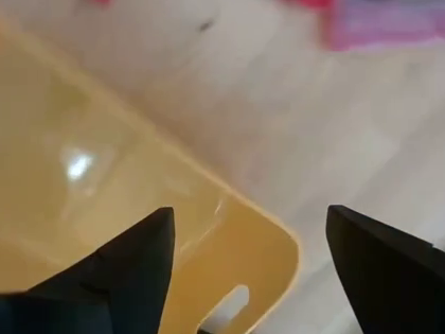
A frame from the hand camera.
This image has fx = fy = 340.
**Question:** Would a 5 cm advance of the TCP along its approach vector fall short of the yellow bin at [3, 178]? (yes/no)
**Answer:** yes

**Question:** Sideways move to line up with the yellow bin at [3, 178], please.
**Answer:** 5.3 in to the left

